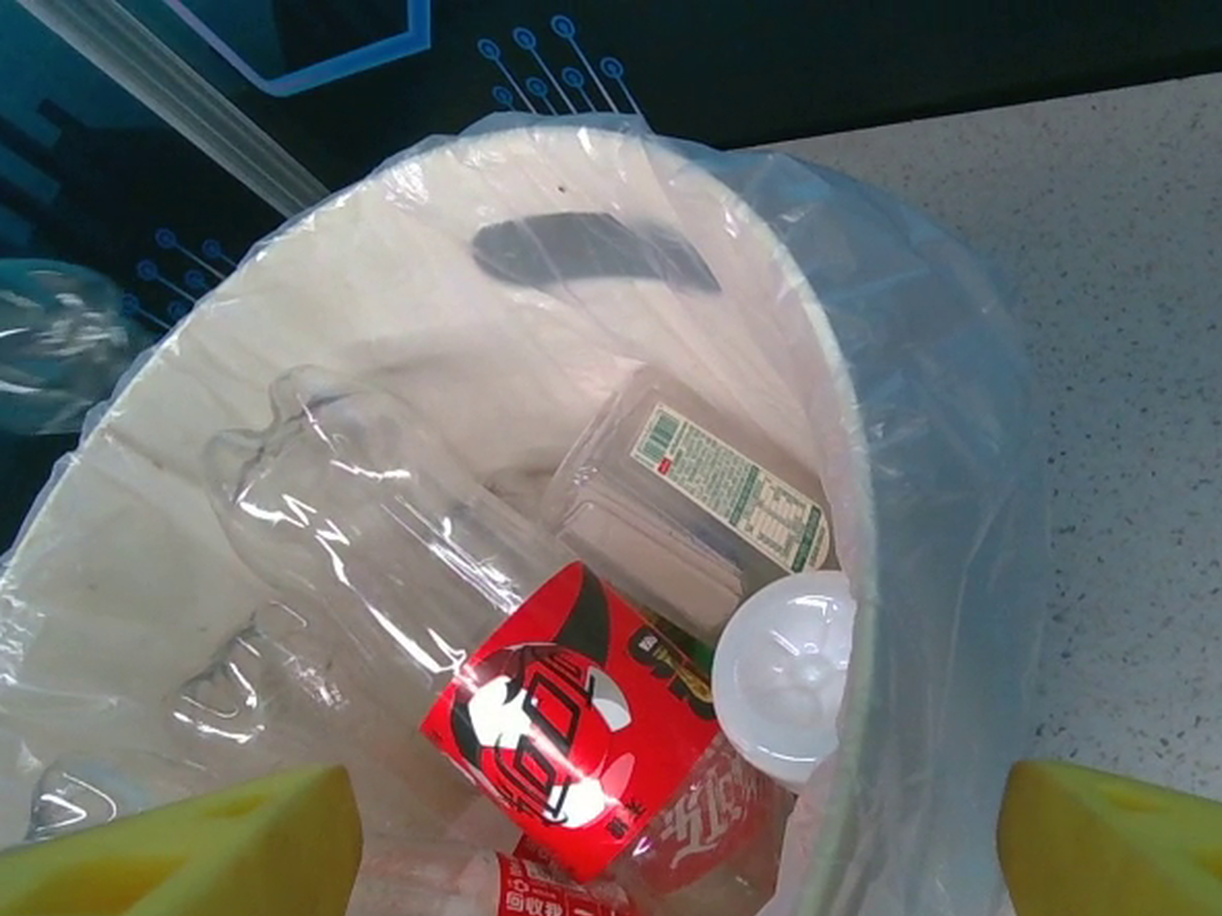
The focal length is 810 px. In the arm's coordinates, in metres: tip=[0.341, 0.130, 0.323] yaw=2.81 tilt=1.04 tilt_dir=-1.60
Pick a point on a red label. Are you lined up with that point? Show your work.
Red label: at (548, 724)
Going straight down, the gripper lands at: (1018, 912)
Offset right in the image ≈ -0.082 m
Offset up in the image ≈ 0.039 m
Image right, in the arm's axes = (cos(yaw), sin(yaw)) = (cos(2.81), sin(2.81)) = (-0.946, 0.326)
Image up, in the arm's axes = (-sin(yaw), cos(yaw)) = (-0.326, -0.946)
Move = offset right × image right + offset up × image up = -0.082 × (-0.946, 0.326) + 0.039 × (-0.326, -0.946) = (0.065, -0.064) m
Target = tip + move = (0.341, 0.130) + (0.065, -0.064) = (0.406, 0.066) m
Distance to move = √(0.065² + (-0.064)²) = 0.091 m
Lined up (within 0.02 m)? 0.091 ≥ 0.02, so no
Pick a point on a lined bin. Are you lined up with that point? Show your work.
Lined bin: at (416, 333)
Going straight down, the gripper lands at: (1018, 912)
Offset right in the image ≈ -0.125 m
Offset up in the image ≈ 0.169 m
Image right, in the arm's axes = (cos(yaw), sin(yaw)) = (cos(2.81), sin(2.81)) = (-0.946, 0.326)
Image up, in the arm's axes = (-sin(yaw), cos(yaw)) = (-0.326, -0.946)
Move = offset right × image right + offset up × image up = -0.125 × (-0.946, 0.326) + 0.169 × (-0.326, -0.946) = (0.063, -0.201) m
Target = tip + move = (0.341, 0.130) + (0.063, -0.201) = (0.404, -0.071) m
Distance to move = √(0.063² + (-0.201)²) = 0.211 m
Lined up (within 0.02 m)? 0.211 ≥ 0.02, so no
